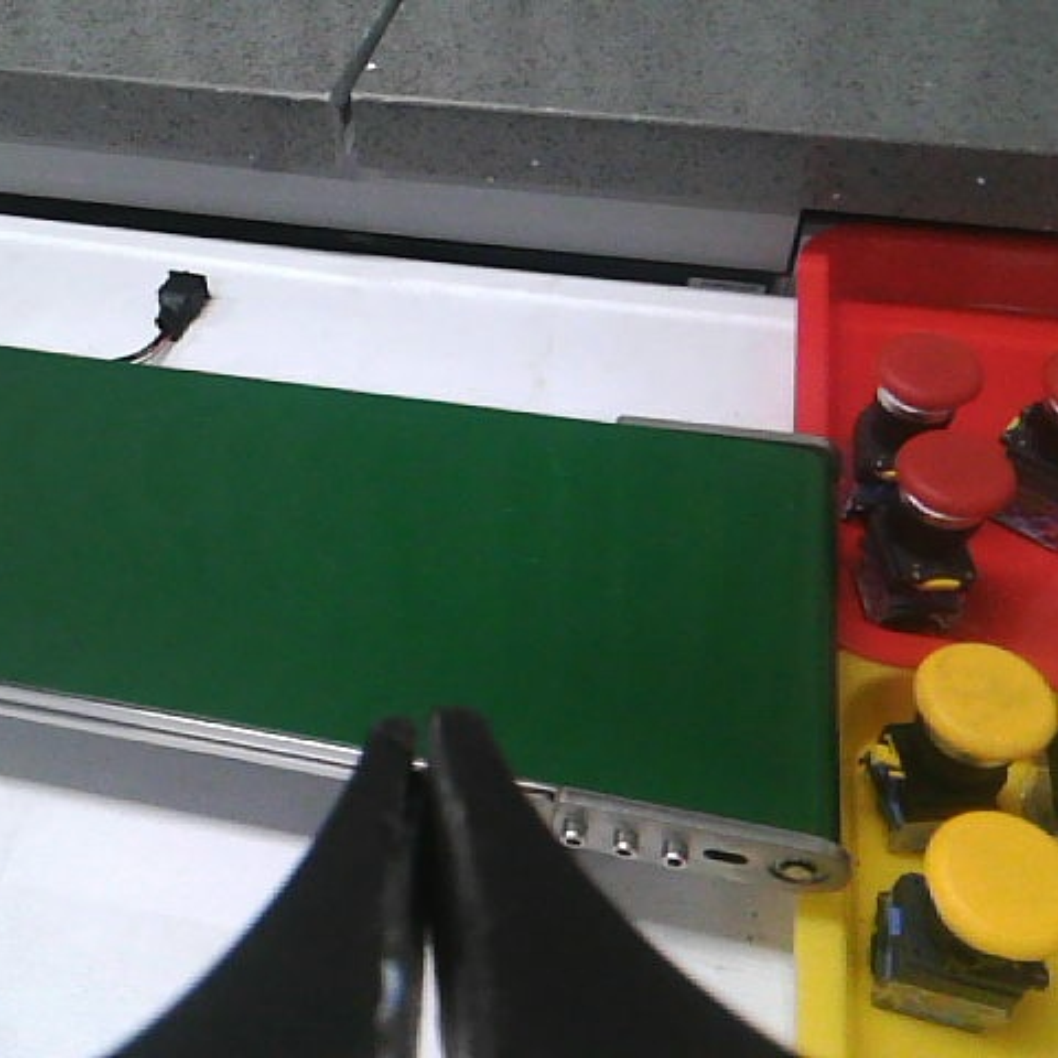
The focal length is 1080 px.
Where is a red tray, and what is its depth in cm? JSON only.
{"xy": [1019, 296], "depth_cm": 51.7}
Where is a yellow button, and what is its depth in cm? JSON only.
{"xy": [1003, 882], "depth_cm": 27.6}
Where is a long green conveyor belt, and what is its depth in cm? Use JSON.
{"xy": [303, 560], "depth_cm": 37.0}
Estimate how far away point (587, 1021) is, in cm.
6.3
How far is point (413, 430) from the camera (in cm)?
40.6
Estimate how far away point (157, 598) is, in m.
0.363
